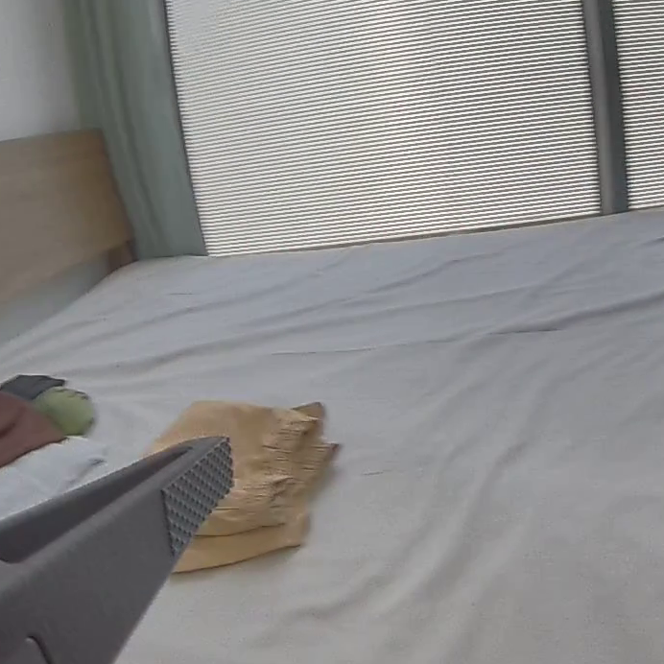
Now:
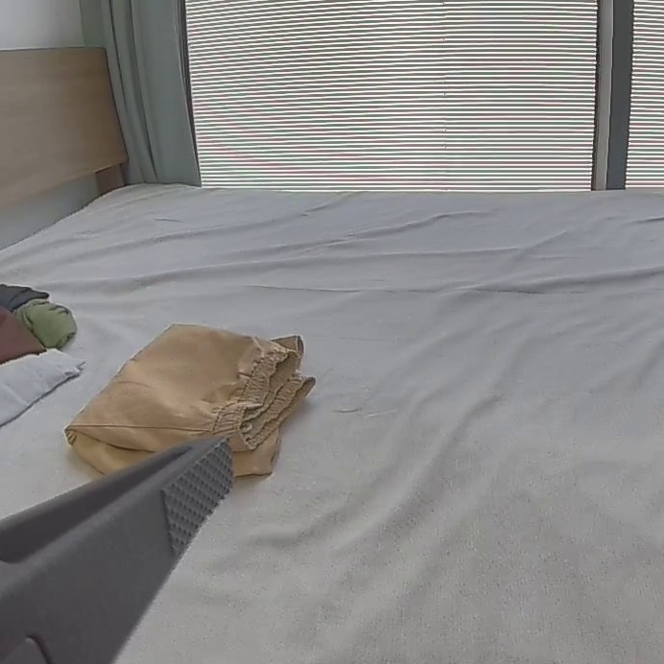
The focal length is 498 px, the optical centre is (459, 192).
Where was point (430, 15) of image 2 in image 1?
[418, 61]
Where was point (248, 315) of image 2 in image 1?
[267, 384]
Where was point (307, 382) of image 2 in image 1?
[333, 448]
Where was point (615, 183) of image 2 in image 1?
[620, 205]
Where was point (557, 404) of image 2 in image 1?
[585, 442]
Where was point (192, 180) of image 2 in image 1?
[199, 251]
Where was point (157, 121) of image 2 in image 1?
[161, 193]
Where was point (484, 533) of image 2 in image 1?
[524, 583]
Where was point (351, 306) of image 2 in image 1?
[370, 363]
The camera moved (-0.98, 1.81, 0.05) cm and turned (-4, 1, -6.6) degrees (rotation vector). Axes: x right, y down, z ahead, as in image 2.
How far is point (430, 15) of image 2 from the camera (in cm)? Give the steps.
In image 1: (418, 61)
Lens distortion: small
With the camera's turn undone = (418, 61) rotated by (4, -1, 6.6) degrees = (426, 18)
Disparity in x = 426 - 430 = -4 px, too small to triangulate
Estimated depth ≈ 150.7 cm
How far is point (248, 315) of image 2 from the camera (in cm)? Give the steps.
In image 1: (267, 384)
Lens distortion: too large to triangulate
Estimated depth ≈ 74.4 cm
